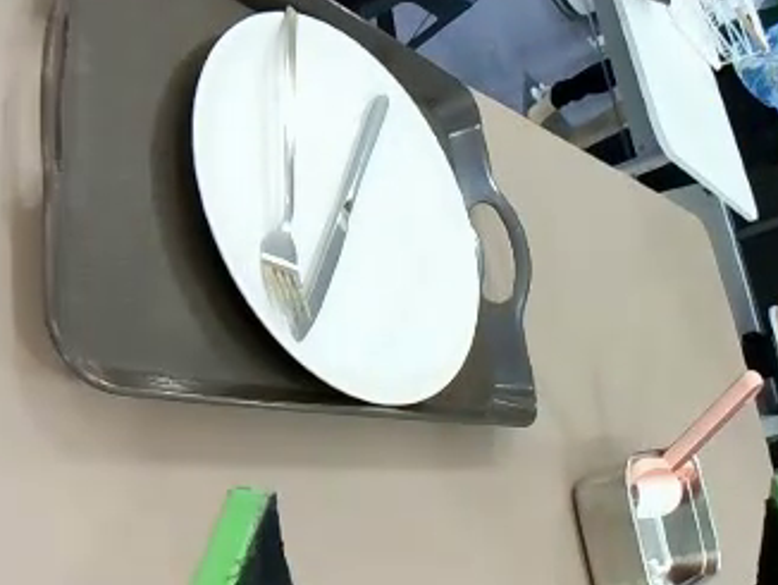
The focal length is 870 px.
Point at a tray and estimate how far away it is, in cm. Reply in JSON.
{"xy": [149, 321], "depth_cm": 38.6}
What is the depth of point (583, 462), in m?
0.724
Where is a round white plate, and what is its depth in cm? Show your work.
Pixel: (394, 333)
Edges: (241, 21), (429, 397)
Size in the image = sqrt((429 - 241)**2 + (397 - 21)**2) = 420 px
Real size ~ 25.2 cm
Depth = focal length * real size / size in the image = 870 * 25.2 / 420 = 52.2 cm
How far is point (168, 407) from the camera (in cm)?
38.4
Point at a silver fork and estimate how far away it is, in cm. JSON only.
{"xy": [278, 251], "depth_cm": 46.3}
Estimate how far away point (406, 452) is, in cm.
52.5
